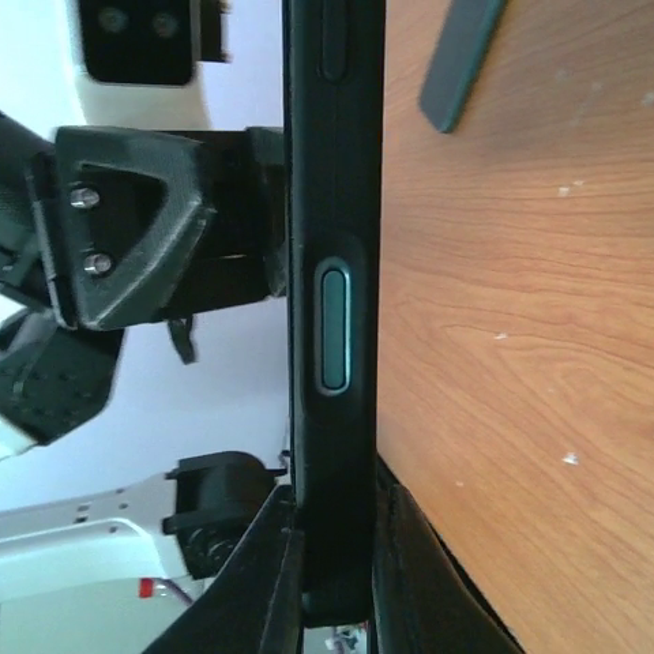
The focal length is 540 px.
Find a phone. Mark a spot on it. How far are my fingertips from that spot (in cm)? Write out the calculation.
Where the fingertips would meet: at (341, 506), depth ≈ 9.6 cm
Phone: at (335, 37), depth ≈ 6.0 cm
Ahead = object depth - fingertip depth = 6.0 - 9.6 = -3.6 cm
Right of the fingertips ≈ -0.1 cm
Down from the fingertips ≈ -6.5 cm
Distance = √(ahead² + right² + down²) = √((-3.6)² + (-0.1)² + (-6.5)²) = 7.4 cm
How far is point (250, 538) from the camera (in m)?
0.072
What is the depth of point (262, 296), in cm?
21.4
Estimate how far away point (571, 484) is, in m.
0.234
